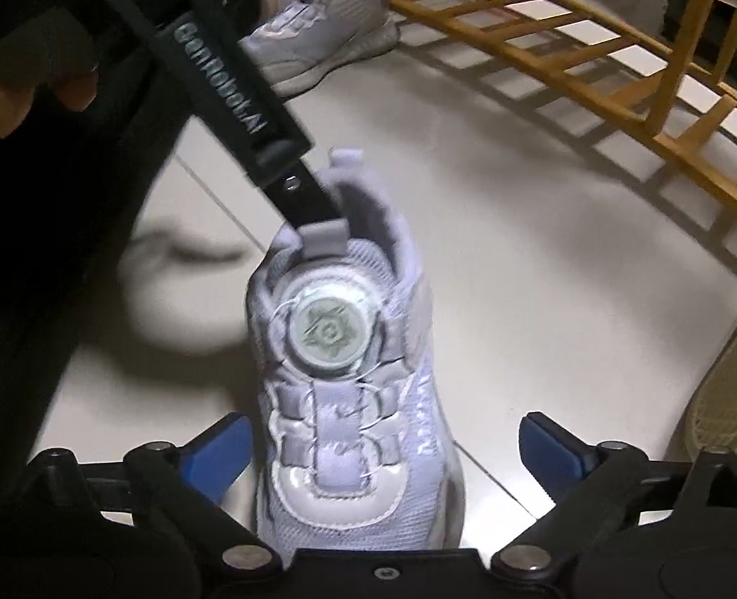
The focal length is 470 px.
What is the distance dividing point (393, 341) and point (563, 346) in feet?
0.447

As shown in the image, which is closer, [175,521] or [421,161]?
[175,521]

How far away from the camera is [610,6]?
2.062 ft

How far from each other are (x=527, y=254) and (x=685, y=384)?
134 millimetres

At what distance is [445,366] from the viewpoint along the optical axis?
0.823 feet

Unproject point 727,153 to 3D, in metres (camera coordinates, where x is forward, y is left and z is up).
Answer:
(0.382, -0.381, 0.159)

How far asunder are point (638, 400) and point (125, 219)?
36.5 cm

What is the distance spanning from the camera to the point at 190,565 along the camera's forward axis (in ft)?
0.172

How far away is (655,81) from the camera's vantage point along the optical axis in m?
0.371

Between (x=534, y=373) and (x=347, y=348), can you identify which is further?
(x=534, y=373)

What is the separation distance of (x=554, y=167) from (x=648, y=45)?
10.59 inches

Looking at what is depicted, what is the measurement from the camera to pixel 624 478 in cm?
7.5

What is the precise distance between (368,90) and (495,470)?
1.126 ft

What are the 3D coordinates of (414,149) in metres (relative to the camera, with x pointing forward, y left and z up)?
(0.357, -0.035, 0.117)

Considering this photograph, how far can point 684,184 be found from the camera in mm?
345

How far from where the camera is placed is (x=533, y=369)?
24.8cm

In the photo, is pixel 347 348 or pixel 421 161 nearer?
pixel 347 348

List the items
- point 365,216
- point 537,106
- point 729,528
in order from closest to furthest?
point 729,528, point 365,216, point 537,106

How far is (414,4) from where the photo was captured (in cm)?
42.9

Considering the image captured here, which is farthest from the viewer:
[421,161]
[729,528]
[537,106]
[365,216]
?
[537,106]

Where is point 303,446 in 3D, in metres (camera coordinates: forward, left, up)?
(0.166, 0.024, -0.053)

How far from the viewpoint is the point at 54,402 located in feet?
0.773

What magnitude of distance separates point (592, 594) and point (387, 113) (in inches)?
15.59
